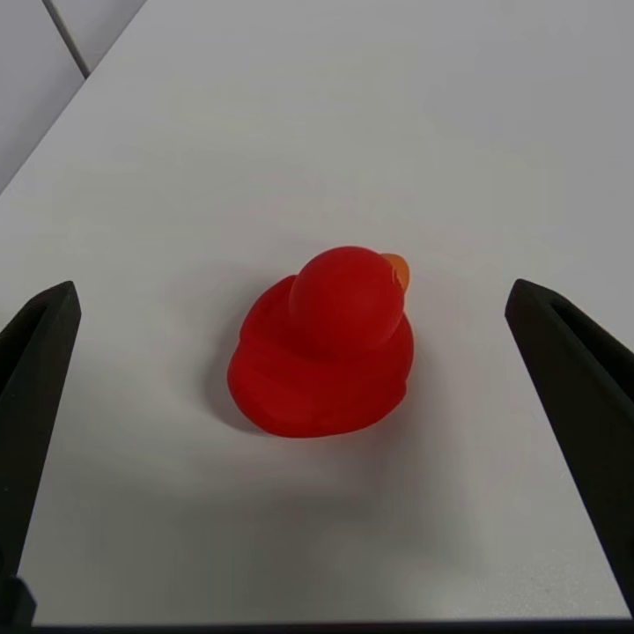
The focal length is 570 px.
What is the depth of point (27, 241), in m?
0.20
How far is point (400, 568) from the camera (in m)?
0.14
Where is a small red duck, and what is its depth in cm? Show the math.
Pixel: (321, 362)
Edges: (313, 258), (325, 435)
Size in pixels = sqrt((325 - 313)**2 + (435 - 258)**2) = 177 px
Real size ~ 4.4 cm
Depth = focal length * real size / size in pixels = 570 * 4.4 / 177 = 14.2 cm
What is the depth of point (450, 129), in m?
0.19
